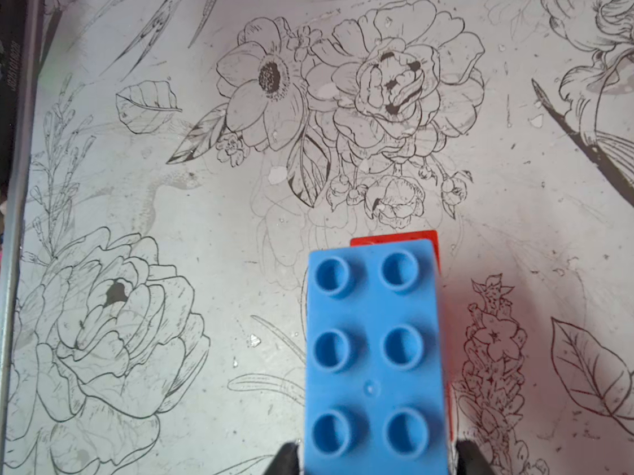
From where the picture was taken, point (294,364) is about 19.1 cm away.
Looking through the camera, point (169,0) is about 31.0 cm away.
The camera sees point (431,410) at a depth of 7.8 cm.
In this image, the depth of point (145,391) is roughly 21.6 cm.
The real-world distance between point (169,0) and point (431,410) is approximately 33.3 cm.
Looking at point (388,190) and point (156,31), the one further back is point (156,31).
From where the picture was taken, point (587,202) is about 16.2 cm away.
